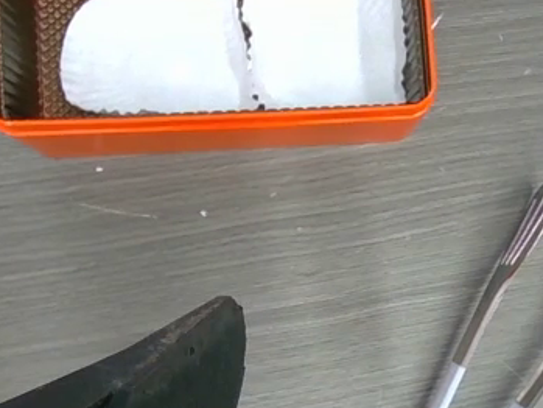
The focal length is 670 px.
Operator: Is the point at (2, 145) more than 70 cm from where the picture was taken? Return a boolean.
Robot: False
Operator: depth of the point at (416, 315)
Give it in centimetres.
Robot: 35.3 cm
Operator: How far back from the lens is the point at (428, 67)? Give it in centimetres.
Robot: 31.1 cm
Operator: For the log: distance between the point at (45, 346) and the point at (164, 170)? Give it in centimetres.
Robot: 10.3 cm
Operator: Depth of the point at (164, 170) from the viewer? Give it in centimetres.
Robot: 36.8 cm
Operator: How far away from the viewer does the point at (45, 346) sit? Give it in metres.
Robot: 0.357 m
